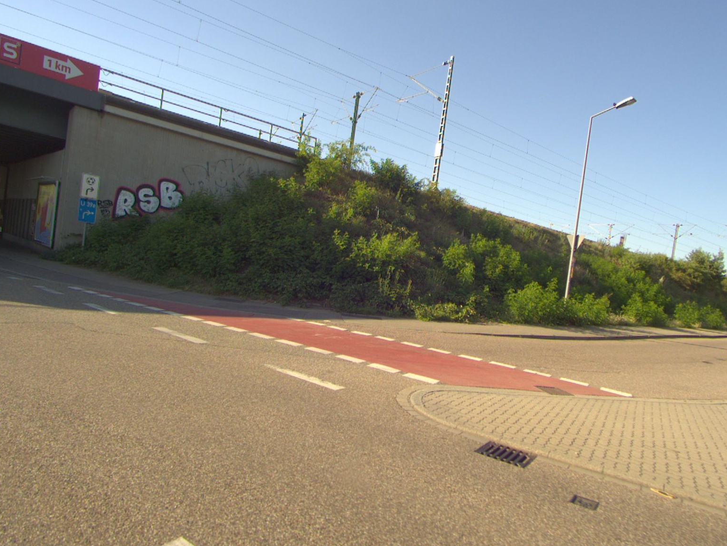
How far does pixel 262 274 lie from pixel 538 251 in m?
18.1

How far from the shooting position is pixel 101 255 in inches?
706

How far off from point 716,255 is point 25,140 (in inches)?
2378

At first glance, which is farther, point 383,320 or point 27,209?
point 27,209

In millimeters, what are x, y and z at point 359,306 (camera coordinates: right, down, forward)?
(-115, 1084, 15388)

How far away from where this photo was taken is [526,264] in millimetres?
22531

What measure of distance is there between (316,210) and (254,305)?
7519mm

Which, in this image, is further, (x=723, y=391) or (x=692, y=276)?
(x=692, y=276)

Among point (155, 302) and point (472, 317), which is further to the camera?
point (472, 317)

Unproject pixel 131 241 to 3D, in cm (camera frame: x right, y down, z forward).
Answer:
(-926, -122, 1933)

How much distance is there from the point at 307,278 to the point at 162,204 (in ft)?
32.1

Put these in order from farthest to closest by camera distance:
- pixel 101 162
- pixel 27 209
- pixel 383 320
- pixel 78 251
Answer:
pixel 27 209, pixel 101 162, pixel 78 251, pixel 383 320

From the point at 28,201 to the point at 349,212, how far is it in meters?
17.8

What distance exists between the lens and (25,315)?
831 cm

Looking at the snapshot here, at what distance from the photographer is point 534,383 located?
8041 millimetres

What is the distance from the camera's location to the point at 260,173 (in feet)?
79.4

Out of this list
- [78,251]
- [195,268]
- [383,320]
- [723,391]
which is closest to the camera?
[723,391]

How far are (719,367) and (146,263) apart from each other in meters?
18.4

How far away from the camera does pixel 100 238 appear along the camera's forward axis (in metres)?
19.0

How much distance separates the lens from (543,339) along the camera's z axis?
14.2 m

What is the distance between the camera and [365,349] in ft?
30.0

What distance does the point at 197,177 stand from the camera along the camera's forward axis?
74.1 ft

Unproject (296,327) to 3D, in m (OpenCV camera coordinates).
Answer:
(-1.54, 1.22, 10.87)
